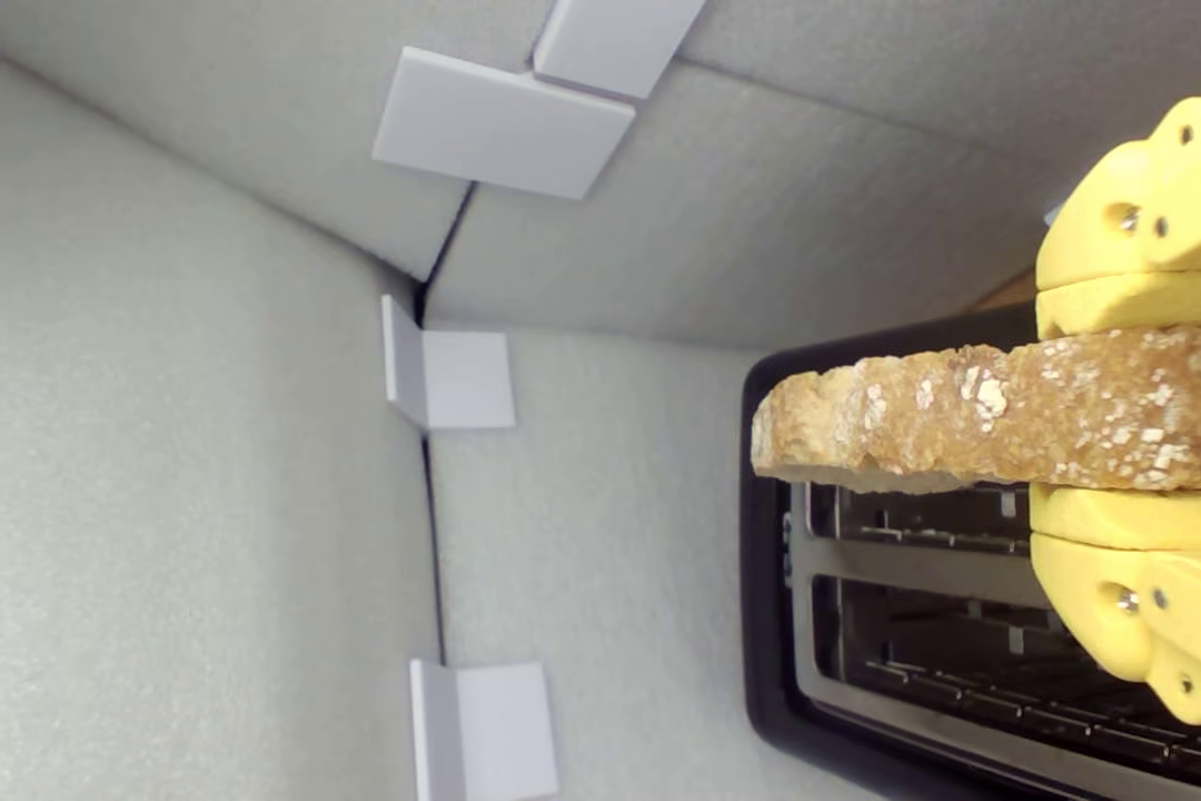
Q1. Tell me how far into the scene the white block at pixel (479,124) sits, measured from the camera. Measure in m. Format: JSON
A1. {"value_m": 0.433}

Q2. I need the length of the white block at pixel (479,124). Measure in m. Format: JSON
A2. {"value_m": 0.122}

